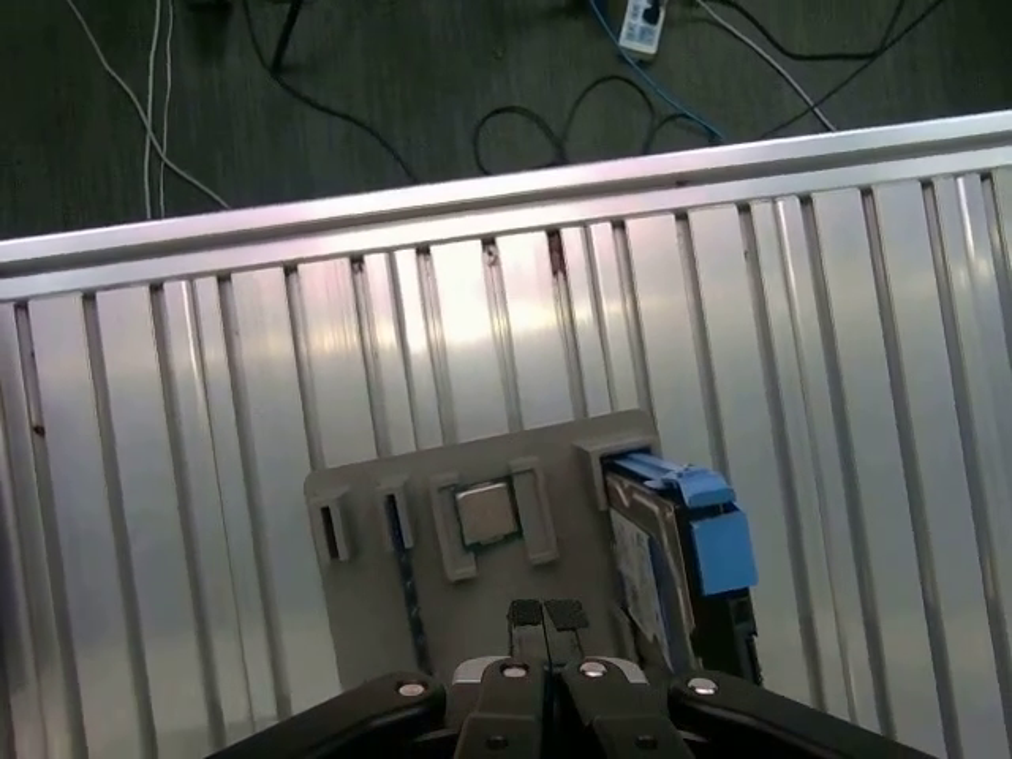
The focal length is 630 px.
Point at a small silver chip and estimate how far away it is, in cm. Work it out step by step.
Position in the image: (484, 514)
Endpoints: (480, 485), (492, 542)
Apparent span = sqrt((492 - 480)**2 + (542 - 485)**2) = 58 px
Physical span ~ 3.3 cm
Distance = focal length * physical span / apparent span = 630 * 3.3 / 58 = 35.8 cm
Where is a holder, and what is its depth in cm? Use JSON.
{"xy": [362, 585], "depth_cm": 36.3}
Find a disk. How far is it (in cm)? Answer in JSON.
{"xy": [652, 557], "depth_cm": 26.2}
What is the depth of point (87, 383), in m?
0.368
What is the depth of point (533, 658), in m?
0.116
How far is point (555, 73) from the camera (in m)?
1.232
